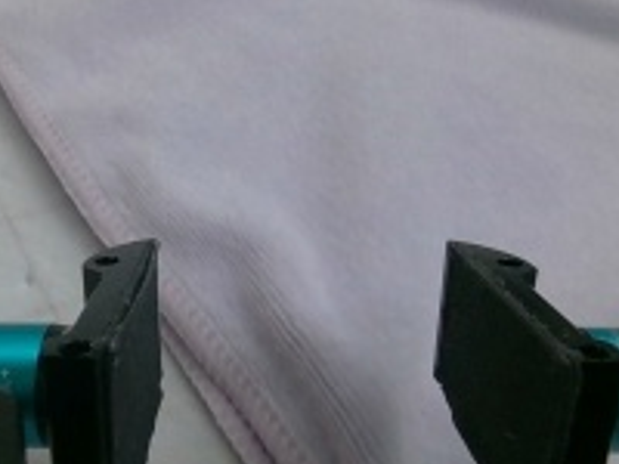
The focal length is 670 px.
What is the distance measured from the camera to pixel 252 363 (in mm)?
116

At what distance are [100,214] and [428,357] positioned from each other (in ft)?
0.24

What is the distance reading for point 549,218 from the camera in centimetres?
19.8

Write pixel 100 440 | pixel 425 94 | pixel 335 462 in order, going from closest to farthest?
pixel 100 440
pixel 335 462
pixel 425 94

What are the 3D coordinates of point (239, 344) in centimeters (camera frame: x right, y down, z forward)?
(-1.3, 2.0, 11.9)

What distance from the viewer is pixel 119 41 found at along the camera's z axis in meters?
0.18

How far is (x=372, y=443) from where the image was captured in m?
0.11

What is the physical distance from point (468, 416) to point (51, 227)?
0.09m

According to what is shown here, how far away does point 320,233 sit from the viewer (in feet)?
0.53

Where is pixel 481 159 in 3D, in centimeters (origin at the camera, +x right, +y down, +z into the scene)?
(4.9, -2.1, 20.5)

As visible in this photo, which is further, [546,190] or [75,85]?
[546,190]

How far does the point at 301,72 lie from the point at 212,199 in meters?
0.07

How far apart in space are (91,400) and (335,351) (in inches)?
2.46

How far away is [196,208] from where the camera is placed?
0.465ft

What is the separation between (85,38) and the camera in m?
0.18

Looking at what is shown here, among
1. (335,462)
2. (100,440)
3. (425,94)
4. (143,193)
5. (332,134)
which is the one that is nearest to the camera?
(100,440)

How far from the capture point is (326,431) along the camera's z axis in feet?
0.35

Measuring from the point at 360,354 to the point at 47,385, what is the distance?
2.80 inches

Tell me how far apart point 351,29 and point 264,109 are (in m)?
0.06

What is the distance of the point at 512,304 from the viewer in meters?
0.09

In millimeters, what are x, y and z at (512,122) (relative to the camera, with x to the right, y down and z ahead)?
(63, -35, 223)

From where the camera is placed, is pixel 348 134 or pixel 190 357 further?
pixel 348 134

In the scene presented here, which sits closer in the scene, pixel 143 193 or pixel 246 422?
pixel 246 422
